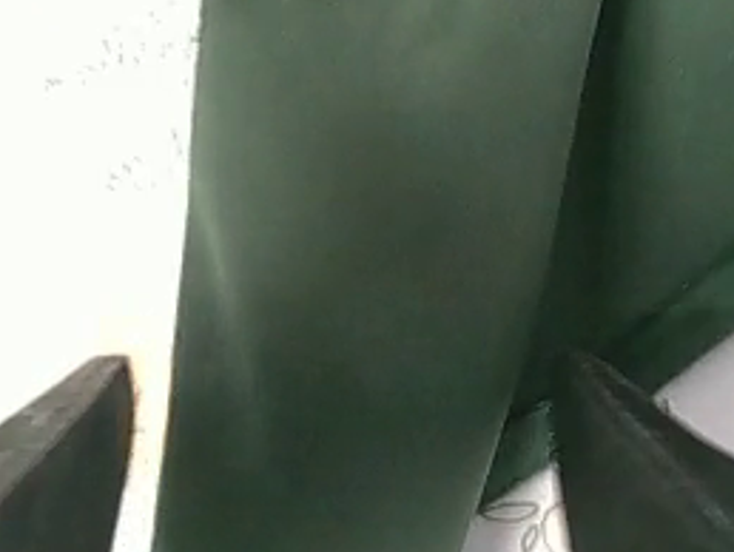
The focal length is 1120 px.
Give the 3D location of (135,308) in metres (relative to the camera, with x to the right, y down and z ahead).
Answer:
(-0.042, 0.006, 0.204)

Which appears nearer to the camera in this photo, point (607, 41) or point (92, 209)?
point (607, 41)

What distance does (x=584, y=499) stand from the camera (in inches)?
5.04

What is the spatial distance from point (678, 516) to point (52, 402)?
0.07 m

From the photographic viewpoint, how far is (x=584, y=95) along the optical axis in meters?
0.14

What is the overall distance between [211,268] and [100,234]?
0.07m

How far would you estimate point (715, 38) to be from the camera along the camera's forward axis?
133 mm

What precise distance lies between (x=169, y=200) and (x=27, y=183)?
0.04 m

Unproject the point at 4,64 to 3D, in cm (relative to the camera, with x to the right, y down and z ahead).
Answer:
(-6.8, -4.0, 20.7)

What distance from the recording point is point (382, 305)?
136 mm

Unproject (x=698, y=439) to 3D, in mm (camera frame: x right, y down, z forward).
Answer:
(33, 16, 111)

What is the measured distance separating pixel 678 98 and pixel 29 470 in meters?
0.09

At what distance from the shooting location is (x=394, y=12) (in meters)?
0.12

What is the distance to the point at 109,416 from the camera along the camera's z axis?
13.2cm

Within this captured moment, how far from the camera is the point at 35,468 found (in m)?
0.10

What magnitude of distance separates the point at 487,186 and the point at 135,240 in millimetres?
89

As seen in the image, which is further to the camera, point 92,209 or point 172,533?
point 92,209

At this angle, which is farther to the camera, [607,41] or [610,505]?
[607,41]

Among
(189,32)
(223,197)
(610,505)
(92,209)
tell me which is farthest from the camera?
(92,209)

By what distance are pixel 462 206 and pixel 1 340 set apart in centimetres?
13.3

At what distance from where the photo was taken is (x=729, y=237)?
0.454 feet

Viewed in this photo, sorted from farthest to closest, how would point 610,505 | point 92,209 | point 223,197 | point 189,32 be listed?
point 92,209
point 189,32
point 223,197
point 610,505

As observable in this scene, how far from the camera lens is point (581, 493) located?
0.426 feet
